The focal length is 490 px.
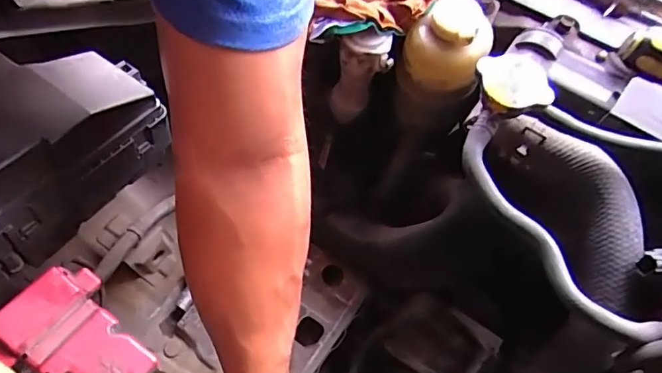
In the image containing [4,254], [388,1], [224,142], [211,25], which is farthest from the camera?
[388,1]

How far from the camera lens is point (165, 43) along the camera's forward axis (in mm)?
319

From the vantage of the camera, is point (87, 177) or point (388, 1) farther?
point (388, 1)

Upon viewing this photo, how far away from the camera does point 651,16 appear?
1.459 ft

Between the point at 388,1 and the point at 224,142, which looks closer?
the point at 224,142

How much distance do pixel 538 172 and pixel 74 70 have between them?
1.238 ft

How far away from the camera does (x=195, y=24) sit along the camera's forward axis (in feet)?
0.915

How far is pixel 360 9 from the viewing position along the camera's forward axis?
40.5 centimetres

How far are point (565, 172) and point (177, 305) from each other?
1.311ft

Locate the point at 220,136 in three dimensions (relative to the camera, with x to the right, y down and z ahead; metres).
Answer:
(-0.073, -0.032, 0.317)

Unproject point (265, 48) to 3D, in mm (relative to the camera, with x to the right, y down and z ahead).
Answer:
(-39, -79, 288)

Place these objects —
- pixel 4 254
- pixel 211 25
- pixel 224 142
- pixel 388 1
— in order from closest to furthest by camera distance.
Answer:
pixel 211 25, pixel 224 142, pixel 4 254, pixel 388 1

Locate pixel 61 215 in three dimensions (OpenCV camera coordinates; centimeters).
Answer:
(-21.8, 2.4, 38.2)

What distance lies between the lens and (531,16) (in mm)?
479

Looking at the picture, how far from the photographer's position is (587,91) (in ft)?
1.341

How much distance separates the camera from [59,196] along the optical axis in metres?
0.366

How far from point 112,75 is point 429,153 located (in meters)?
0.360

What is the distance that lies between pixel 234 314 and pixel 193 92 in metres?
0.164

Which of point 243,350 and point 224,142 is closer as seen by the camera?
point 224,142

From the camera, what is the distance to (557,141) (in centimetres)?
38.2

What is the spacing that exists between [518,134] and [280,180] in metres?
0.191

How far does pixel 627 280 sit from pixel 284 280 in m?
0.249

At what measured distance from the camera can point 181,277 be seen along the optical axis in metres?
0.530
